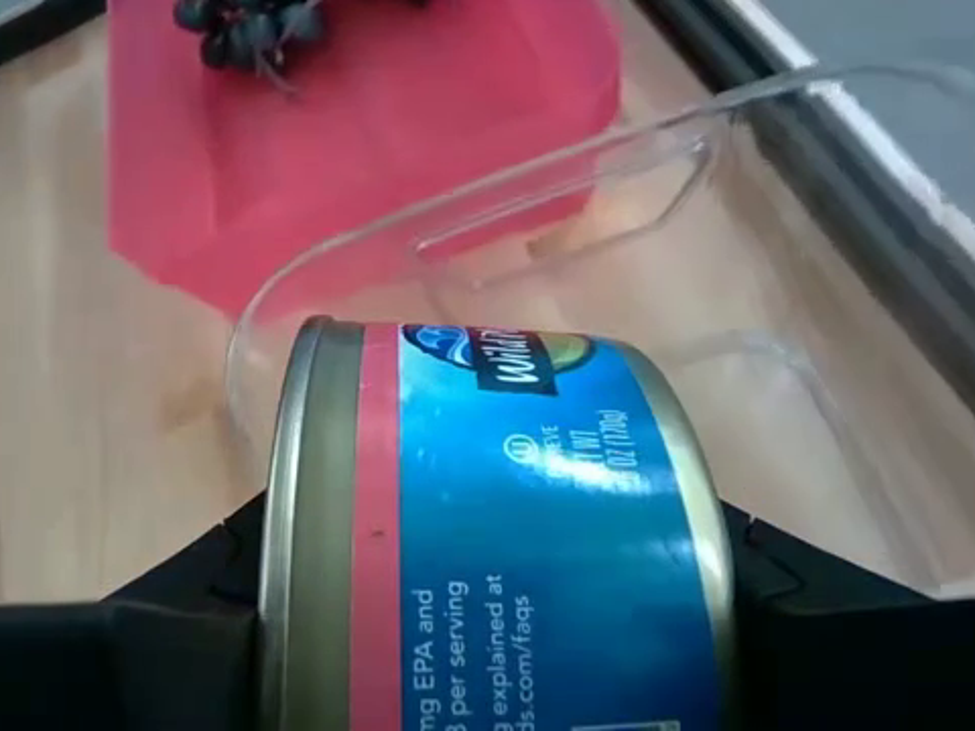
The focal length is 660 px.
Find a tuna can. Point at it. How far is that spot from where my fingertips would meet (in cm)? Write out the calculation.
Where the fingertips would meet: at (480, 472), depth ≈ 10.9 cm
Tuna can: at (494, 597), depth ≈ 5.4 cm
Forward = object depth - fingertip depth = 5.4 - 10.9 = -5.5 cm
Right of the fingertips ≈ -0.4 cm
Down from the fingertips ≈ 0.1 cm
Total distance = √(forward² + right² + down²) = √((-5.5)² + (-0.4)² + 0.1²) = 5.5 cm
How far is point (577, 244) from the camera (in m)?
0.26
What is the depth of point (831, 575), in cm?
6.3
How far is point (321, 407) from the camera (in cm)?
6.4
